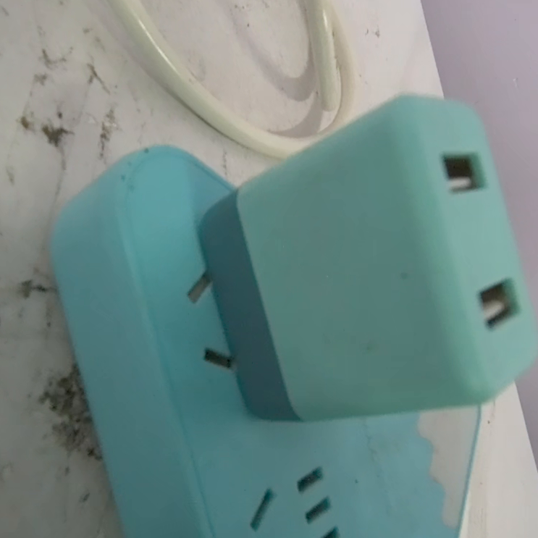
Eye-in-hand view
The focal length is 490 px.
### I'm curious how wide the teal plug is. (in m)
approximately 0.050 metres

